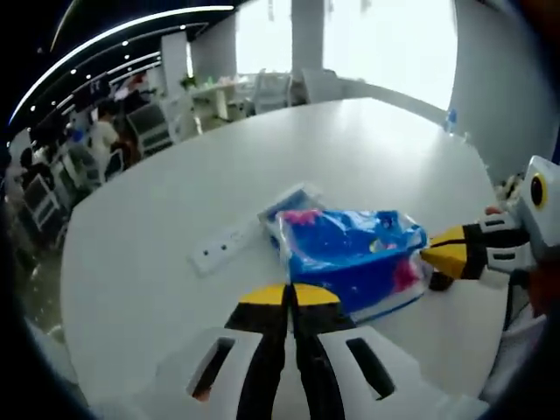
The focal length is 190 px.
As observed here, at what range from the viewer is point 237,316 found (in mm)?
72

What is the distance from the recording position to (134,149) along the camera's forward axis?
1.455 meters

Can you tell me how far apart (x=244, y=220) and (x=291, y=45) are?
310.6 centimetres

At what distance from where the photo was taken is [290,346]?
0.185 m

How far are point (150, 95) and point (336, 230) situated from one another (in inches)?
238.11

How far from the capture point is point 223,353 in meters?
0.050

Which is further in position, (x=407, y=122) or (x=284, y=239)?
(x=407, y=122)

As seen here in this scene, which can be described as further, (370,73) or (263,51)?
(263,51)

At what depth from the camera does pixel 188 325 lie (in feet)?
0.634

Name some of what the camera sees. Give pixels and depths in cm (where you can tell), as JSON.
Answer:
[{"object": "white table", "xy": [157, 262], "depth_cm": 26.4}, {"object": "power strip", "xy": [225, 245], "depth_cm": 30.1}, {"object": "flat clear-wrapped packet", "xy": [289, 204]}, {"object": "blue tissue pack", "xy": [353, 254], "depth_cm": 13.3}]

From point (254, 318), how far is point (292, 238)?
0.075 meters

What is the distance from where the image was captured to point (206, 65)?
3.846m

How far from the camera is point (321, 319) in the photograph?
0.225ft

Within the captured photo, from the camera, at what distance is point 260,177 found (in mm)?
448

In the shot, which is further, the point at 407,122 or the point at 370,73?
the point at 370,73

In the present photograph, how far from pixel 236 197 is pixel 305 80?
1061 mm

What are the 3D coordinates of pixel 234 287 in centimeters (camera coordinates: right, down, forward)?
(-7.8, 12.2, 24.7)

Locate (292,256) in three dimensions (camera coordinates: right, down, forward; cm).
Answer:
(0.3, 3.4, 12.0)
